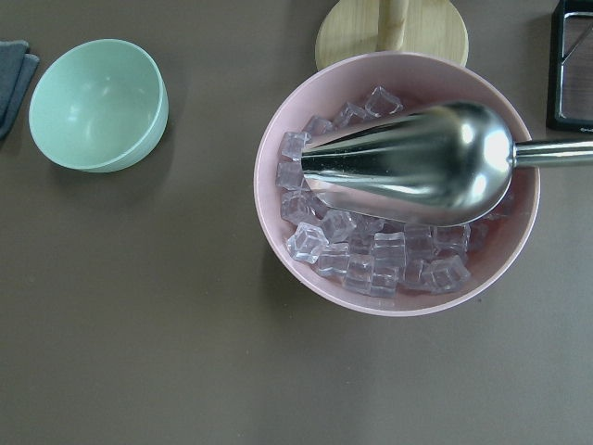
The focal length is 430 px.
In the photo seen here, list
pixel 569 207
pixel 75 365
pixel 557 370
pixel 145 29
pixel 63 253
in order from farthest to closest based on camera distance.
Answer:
pixel 145 29 → pixel 63 253 → pixel 75 365 → pixel 569 207 → pixel 557 370

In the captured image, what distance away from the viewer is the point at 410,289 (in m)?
0.327

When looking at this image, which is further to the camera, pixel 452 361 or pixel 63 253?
pixel 63 253

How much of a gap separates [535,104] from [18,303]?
536 mm

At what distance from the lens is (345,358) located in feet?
1.221

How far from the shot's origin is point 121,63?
43.1cm

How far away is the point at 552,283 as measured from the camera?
1.193 ft

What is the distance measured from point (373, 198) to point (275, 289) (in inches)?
5.36

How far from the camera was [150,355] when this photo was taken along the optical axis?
0.395 m

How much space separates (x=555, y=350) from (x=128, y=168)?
0.430 metres

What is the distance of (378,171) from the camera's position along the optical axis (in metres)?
0.305

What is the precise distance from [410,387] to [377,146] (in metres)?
0.204

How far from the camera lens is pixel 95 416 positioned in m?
0.388

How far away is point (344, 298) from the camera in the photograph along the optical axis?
0.303m

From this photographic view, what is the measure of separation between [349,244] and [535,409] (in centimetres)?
20.0

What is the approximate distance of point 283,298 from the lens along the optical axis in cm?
39.1

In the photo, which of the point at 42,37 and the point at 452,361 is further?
the point at 42,37

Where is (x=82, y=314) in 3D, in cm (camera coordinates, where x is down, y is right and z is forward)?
(9.0, -20.7, 41.3)

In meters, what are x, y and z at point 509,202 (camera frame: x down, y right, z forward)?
(-0.014, 0.156, 0.316)

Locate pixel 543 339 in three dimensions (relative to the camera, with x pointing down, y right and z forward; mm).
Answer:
(98, 204, 354)

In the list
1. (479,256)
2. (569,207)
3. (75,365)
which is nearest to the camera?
(479,256)

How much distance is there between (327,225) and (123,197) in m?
0.226

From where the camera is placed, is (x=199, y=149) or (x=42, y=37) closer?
(x=199, y=149)
